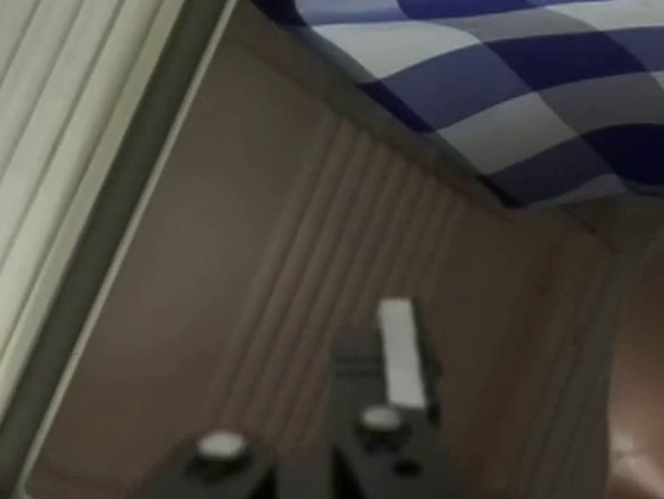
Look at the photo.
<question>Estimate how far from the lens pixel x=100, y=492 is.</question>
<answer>~377 millimetres</answer>
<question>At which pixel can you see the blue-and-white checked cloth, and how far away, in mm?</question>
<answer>x=546, y=19, 303 millimetres</answer>
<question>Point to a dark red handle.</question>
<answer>can't see any dark red handle</answer>
